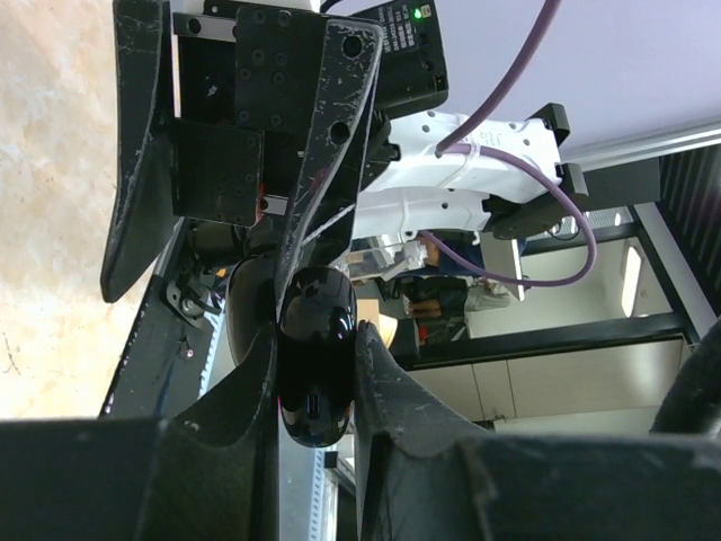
Comparing how far the spot at (628, 356) and the spot at (15, 213) are from the camera, the farther is the spot at (628, 356).
From where the picture was taken, the spot at (719, 212) is about 3.95 m away.
Along the camera's viewing axis, the spot at (318, 499) is 0.80 m out.
The spot at (662, 78) has a depth from the camera of 0.76 m.
In camera coordinates, the spot at (559, 222) has a depth of 0.47 m.
The distance between the lens and the spot at (548, 161) is 0.44 m.
The real-world distance between the spot at (548, 161) and the spot at (559, 222) is approximately 0.07 m.
